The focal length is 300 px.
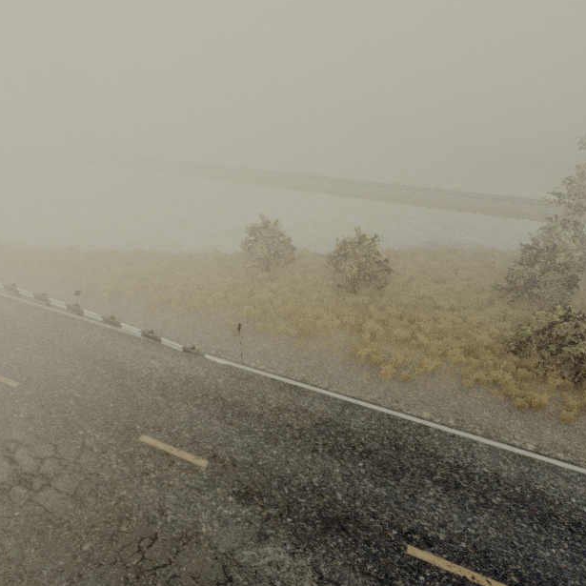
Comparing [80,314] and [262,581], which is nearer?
[262,581]

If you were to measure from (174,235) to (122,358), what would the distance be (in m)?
14.5

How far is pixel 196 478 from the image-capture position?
795cm

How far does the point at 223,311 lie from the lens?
14771 mm

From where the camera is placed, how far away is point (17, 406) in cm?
963

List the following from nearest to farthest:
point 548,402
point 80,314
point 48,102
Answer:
point 548,402, point 80,314, point 48,102

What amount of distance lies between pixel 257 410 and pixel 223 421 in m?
1.10

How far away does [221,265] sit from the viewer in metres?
18.6

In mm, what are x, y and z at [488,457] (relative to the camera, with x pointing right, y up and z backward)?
(5559, -4683, -8714)

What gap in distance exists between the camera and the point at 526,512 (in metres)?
7.52

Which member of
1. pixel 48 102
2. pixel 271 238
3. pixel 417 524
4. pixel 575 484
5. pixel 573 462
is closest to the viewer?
pixel 417 524

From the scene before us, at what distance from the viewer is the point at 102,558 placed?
6584 millimetres

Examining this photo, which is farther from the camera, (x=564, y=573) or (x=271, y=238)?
(x=271, y=238)

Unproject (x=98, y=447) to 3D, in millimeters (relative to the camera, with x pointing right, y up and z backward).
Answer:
(-5445, -4314, -8585)

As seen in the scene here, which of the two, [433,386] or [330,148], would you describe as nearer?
[433,386]

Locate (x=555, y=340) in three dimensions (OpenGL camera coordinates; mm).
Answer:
(9719, -1756, -11315)

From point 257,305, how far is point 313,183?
26.3 meters

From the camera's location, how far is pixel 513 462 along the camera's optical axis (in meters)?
8.63

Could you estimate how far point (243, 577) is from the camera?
6359mm

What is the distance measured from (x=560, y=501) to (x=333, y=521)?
587 centimetres

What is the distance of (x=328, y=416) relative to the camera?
381 inches
